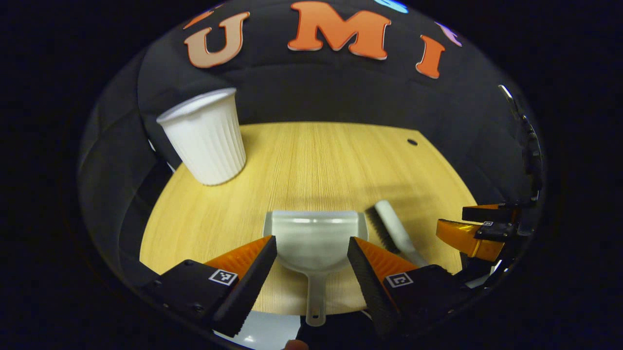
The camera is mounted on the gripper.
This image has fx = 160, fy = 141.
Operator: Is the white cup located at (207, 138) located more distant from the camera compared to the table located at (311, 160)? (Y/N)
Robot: N.
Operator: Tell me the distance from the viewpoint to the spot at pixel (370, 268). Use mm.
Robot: Approximately 86 millimetres.
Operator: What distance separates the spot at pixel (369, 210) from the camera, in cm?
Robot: Approximately 28.8 centimetres.
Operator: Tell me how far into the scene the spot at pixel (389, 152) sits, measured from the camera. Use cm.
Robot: Approximately 42.7 centimetres.
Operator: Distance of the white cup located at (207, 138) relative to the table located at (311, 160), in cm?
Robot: Approximately 25.3 centimetres.
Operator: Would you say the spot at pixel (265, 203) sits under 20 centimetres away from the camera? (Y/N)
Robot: N.
